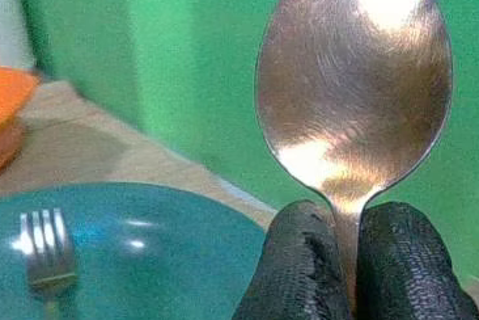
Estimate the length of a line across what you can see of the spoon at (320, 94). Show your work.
Actual size: about 4.1 cm
Opposite edges: (258, 62), (429, 150)
Apparent size = sqrt((429 - 258)^2 + (150 - 62)^2) = 192 px
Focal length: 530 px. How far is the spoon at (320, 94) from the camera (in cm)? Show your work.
Distance = focal length * actual size / apparent size = 530 * 4.1 / 192 = 11.3 cm
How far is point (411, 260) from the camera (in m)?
0.076
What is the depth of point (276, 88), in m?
0.113
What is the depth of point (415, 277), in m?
0.072
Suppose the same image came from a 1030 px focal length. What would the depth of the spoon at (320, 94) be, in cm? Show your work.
Distance = focal length * actual size / apparent size = 1030 * 4.1 / 192 = 22.0 cm
